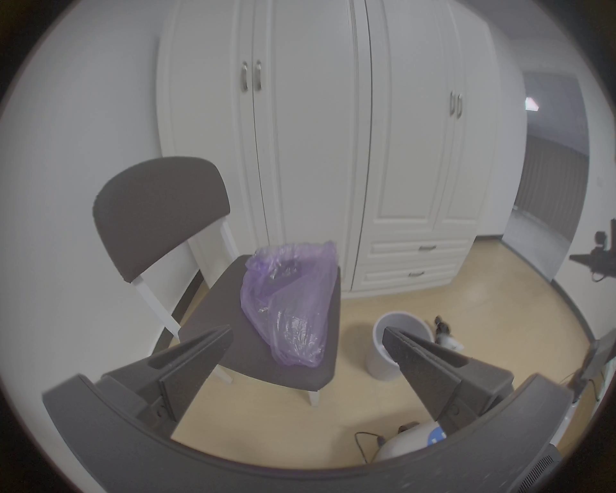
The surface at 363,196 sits 0.617 m from the camera.
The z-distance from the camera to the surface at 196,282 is 0.984 m.
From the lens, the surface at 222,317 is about 0.357 m away.
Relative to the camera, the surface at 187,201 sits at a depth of 0.349 m.
